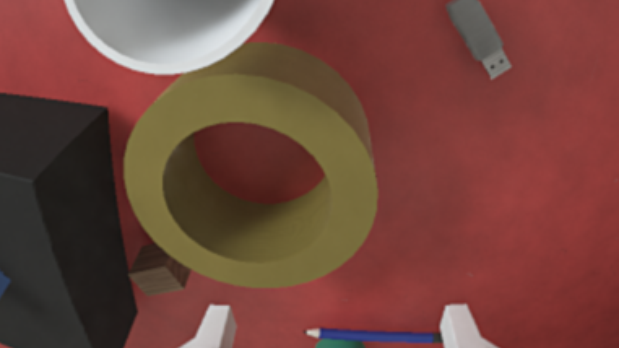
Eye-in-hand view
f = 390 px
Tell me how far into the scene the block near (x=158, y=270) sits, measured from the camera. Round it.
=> I'd estimate 23 cm.
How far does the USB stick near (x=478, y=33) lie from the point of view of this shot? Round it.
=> Approximately 16 cm.
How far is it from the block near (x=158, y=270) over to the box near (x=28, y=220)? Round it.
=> The distance is about 10 cm.
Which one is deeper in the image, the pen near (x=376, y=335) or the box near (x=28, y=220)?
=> The pen sits farther back.
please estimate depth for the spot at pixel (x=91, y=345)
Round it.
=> It's roughly 21 cm from the lens.
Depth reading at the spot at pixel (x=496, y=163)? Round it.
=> 20 cm or so.
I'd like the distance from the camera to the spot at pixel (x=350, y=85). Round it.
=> Approximately 19 cm.
